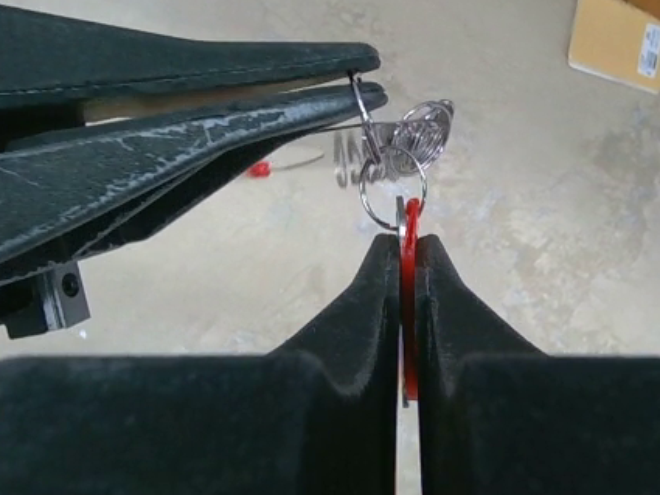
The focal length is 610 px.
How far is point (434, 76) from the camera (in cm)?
53.0
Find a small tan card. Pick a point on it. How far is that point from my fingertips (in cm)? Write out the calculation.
Where the fingertips would meet: at (407, 246), depth: about 15.0 cm
Small tan card: at (621, 45), depth: about 57.7 cm
Ahead = object depth - fingertip depth = 57.7 - 15.0 = 42.7 cm
Right of the fingertips: about 20.0 cm
Down from the fingertips: about -14.5 cm
Distance = sqrt(ahead^2 + right^2 + down^2) = sqrt(42.7^2 + 20.0^2 + (-14.5)^2) = 49.3 cm
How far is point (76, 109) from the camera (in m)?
0.107
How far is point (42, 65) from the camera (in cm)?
10.1
